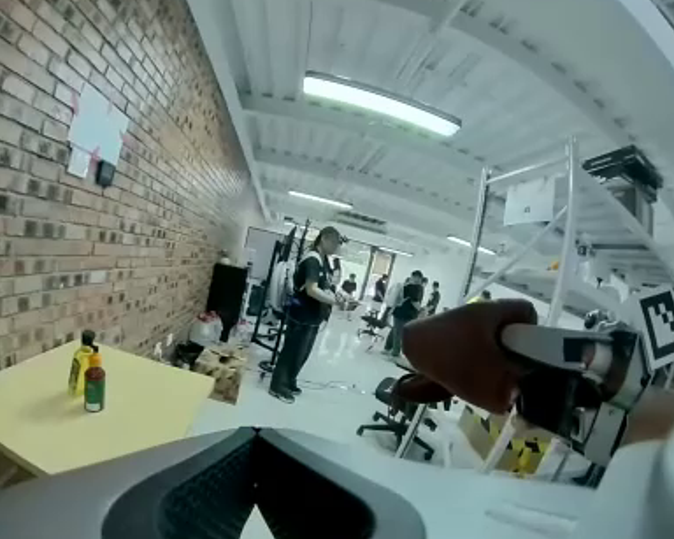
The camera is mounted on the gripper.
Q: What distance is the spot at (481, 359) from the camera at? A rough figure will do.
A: 0.2 meters.
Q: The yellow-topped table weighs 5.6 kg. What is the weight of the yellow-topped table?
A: 5.6 kg
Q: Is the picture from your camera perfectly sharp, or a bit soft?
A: A bit soft
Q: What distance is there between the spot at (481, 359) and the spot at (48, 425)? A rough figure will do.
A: 0.8 meters.
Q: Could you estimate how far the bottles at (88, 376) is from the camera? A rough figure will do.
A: 0.4 meters.
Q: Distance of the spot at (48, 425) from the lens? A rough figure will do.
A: 0.3 meters.
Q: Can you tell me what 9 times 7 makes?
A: 63
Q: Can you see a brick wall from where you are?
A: Yes, on the left
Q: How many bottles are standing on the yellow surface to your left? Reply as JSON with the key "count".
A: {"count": 2}
